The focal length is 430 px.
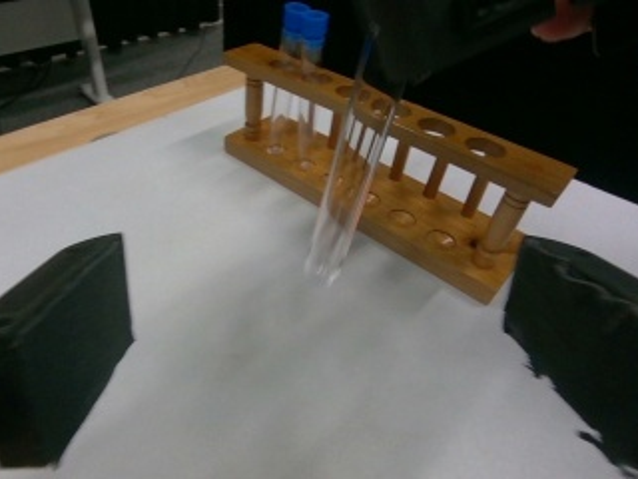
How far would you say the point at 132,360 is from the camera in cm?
21.6

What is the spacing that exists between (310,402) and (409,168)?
0.230 m

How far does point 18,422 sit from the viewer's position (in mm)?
60

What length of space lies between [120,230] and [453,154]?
0.709 ft

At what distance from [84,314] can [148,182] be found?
10.88 inches

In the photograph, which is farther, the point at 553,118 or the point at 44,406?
the point at 553,118

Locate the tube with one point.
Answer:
(347, 200)

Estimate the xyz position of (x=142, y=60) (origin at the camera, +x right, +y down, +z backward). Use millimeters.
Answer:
(-838, -847, -1975)

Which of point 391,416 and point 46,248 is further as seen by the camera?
point 46,248

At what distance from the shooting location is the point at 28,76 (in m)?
1.745

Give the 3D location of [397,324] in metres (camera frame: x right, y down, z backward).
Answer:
(0.045, 0.049, -0.258)

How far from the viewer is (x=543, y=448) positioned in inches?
8.47

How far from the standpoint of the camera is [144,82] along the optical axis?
181.9cm

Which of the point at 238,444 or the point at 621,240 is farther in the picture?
the point at 621,240

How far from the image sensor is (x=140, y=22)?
81.50 inches

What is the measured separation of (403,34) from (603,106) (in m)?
0.696

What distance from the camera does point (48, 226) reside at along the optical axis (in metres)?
0.278

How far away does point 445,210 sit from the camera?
32.1 centimetres
